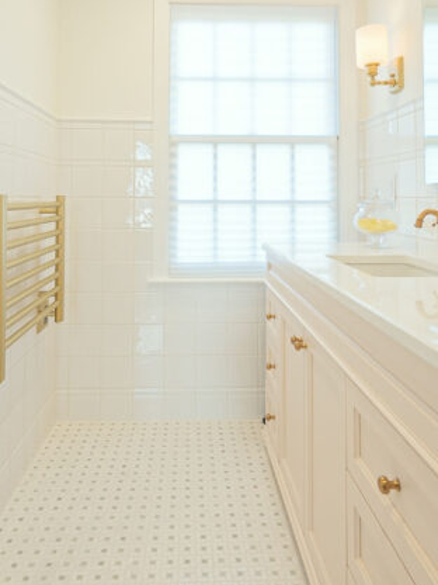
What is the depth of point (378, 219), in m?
2.408
